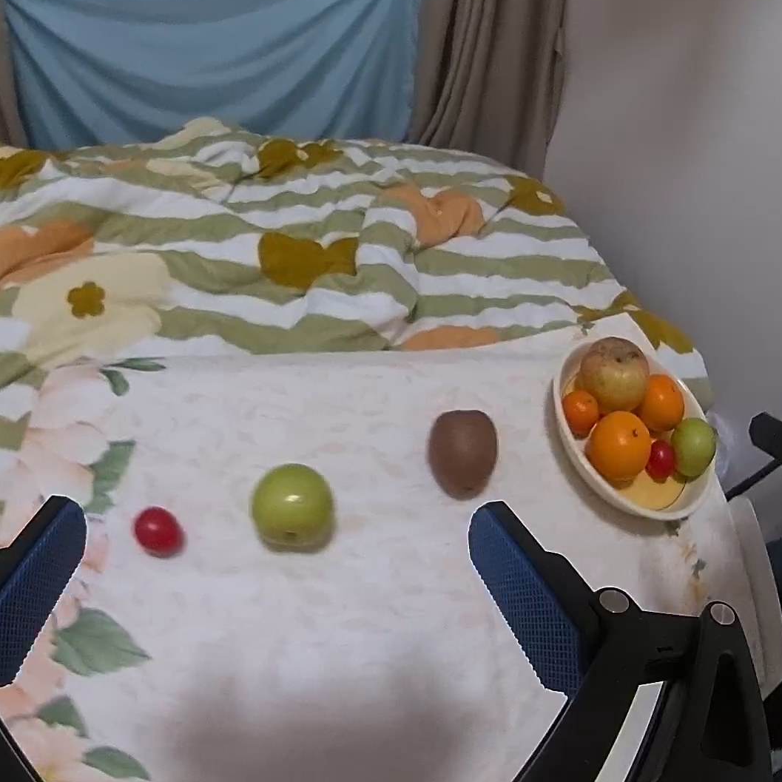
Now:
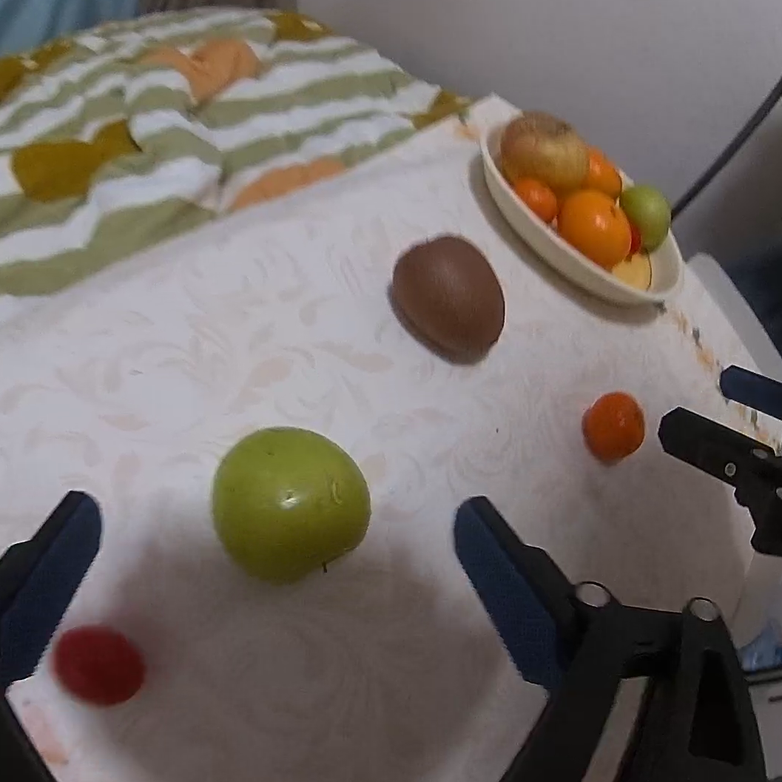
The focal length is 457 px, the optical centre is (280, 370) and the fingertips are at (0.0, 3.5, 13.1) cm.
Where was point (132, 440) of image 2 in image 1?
[242, 447]
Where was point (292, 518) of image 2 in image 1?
[285, 507]
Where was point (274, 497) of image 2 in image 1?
[282, 493]
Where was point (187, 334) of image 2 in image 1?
[300, 409]
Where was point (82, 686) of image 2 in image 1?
[140, 537]
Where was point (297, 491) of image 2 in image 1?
[295, 496]
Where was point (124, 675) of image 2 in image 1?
[164, 544]
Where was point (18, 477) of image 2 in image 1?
[176, 435]
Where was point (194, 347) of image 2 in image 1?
[299, 417]
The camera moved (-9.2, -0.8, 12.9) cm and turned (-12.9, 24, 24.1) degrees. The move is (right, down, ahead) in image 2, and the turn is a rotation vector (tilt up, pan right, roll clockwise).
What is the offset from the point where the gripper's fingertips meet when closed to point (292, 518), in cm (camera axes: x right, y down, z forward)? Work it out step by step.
Same point in image 1: (285, 507)
Lens distortion: small
Corrected for the turn = (285, 507) rotated by (12.9, -24, -24.1) degrees = (129, 434)
Parallax in x = 129 - 292 = -163 px
Pixels from centre = 129 - 280 = -151 px
Depth = (focal length · move right - pixels from centre · move ahead) / parallax = (457 · (-9.2) - (-151) · 12.9) / (-163) = (-4204.4 - (-1947.9)) / (-163) = -2256.5 / (-163) = 13.8 cm
Right of the camera ≈ 0.4 cm
Down from the camera ≈ 4.7 cm
From the fingertips = (right, down, depth) - fingertips = (0.4, 4.7, 13.8) - (0.0, 3.5, 13.1) = (0.4, 1.2, 0.7) cm
Would the fingertips close on that exact spot? maybe
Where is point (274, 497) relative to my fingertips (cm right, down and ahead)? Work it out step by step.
Same point in image 1: (282, 493)
Lens distortion: small
Corrected for the turn = (282, 493) rotated by (12.9, -24, -24.1) degrees = (120, 423)
Parallax in x = 120 - 274 = -154 px
Pixels from centre = 120 - 280 = -160 px
Depth = (focal length · move right - pixels from centre · move ahead) / parallax = (457 · (-9.2) - (-160) · 12.9) / (-154) = (-4204.4 - (-2064)) / (-154) = -2140.4 / (-154) = 13.9 cm
Right of the camera = (x - centre x) · depth / focal length = (274 - 280) · 13.9 / 457 = -0.2 cm
Down from the camera = (y - centre y) · depth / focal length = (497 - 370) · 13.9 / 457 = 3.9 cm
From the fingertips = (right, down, depth) - fingertips = (-0.2, 3.9, 13.9) - (0.0, 3.5, 13.1) = (-0.2, 0.4, 0.8) cm
Would the fingertips close on that exact spot? maybe
